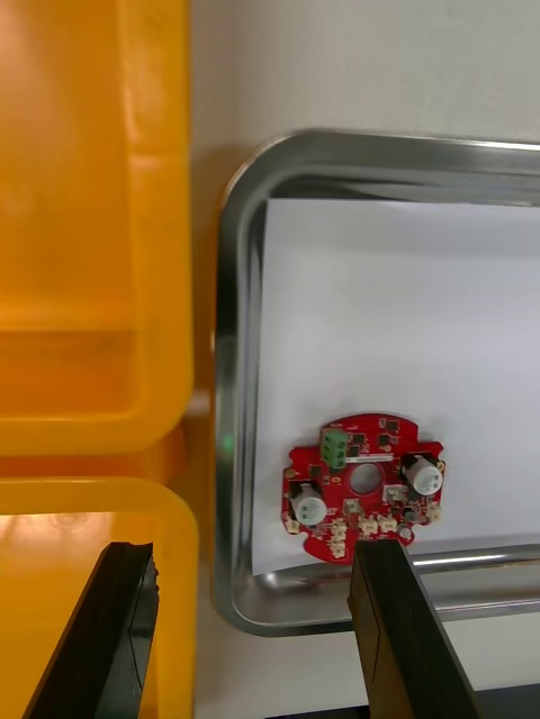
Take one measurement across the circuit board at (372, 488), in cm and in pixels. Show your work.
Actual size ≈ 8.1 cm
Opposite edges: (284, 488), (441, 488)
Apparent size = 441 - 284 = 157 px
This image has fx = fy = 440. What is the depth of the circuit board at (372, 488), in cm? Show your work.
Depth = focal length × actual size / apparent size = 440 × 8.1 / 157 = 22.7 cm
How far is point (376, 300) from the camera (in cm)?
20.8
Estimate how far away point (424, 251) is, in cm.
20.2
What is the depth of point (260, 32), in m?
0.16
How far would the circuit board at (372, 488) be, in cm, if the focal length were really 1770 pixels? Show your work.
Depth = focal length × actual size / apparent size = 1770 × 8.1 / 157 = 91.3 cm
